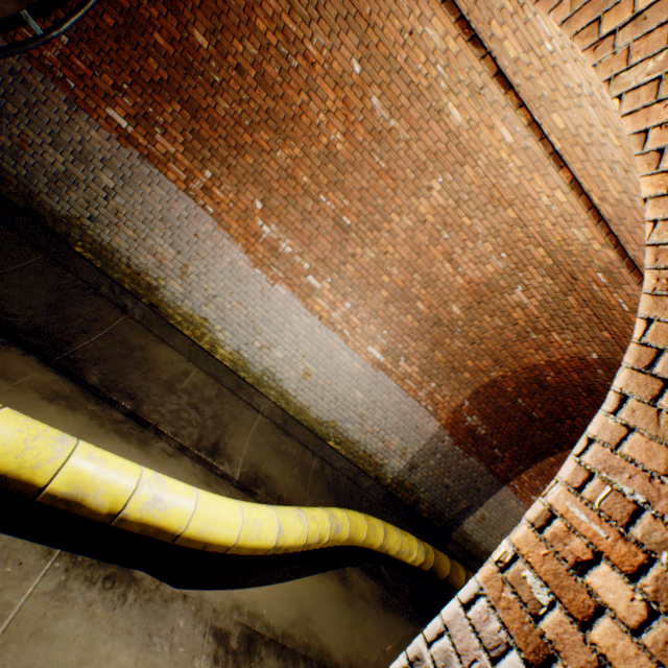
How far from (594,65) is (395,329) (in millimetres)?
4311

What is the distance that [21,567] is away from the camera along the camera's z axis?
2.07 m

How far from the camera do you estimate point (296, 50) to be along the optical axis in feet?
12.4

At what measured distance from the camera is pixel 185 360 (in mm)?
5141

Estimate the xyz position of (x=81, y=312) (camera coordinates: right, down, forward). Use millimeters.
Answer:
(-3373, -286, 4469)

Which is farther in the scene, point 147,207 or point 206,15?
point 147,207

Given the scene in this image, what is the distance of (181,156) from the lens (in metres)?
4.67

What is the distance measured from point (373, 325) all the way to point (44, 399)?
170 inches

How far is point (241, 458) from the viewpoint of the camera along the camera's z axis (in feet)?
15.6

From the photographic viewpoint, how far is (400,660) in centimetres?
120

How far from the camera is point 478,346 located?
18.7ft

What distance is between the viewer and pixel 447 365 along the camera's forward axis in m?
5.97

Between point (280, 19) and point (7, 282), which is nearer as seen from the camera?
point (280, 19)

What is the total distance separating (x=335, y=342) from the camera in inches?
223

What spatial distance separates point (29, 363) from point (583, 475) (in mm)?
4739

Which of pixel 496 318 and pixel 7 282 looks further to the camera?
pixel 496 318

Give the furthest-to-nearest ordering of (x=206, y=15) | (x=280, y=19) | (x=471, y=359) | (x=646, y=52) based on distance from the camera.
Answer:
(x=471, y=359) > (x=206, y=15) > (x=280, y=19) > (x=646, y=52)

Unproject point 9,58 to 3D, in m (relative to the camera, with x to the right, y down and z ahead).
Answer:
(-4.05, -3.44, 4.17)

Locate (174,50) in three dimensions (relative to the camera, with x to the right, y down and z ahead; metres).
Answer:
(-2.00, -3.56, 4.20)

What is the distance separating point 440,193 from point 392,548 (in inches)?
201

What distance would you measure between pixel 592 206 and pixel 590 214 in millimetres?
69

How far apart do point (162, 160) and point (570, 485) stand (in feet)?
18.3

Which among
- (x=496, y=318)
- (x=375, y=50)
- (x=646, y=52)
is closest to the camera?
(x=646, y=52)
